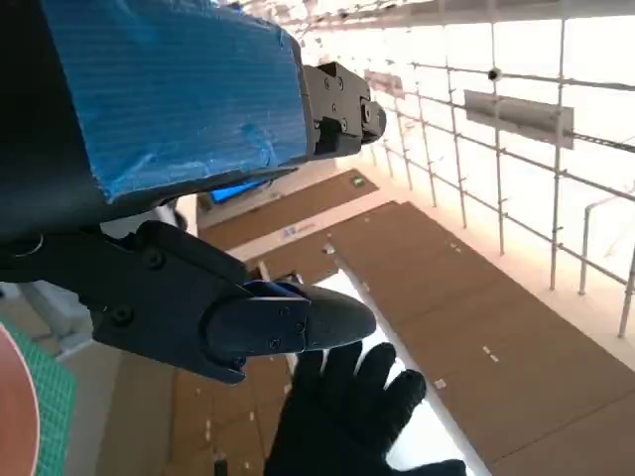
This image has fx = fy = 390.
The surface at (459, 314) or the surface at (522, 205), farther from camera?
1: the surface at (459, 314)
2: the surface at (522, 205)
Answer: 2: the surface at (522, 205)
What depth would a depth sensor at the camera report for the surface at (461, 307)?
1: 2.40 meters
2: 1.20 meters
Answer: 1: 2.40 meters
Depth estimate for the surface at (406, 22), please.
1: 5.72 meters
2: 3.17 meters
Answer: 2: 3.17 meters
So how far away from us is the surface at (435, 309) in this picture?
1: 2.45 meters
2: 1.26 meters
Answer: 1: 2.45 meters
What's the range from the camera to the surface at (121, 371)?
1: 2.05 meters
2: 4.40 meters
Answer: 1: 2.05 meters
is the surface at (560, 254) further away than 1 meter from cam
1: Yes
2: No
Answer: 1: Yes
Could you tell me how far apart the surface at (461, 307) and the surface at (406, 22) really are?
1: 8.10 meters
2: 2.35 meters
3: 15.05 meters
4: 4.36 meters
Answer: 2: 2.35 meters
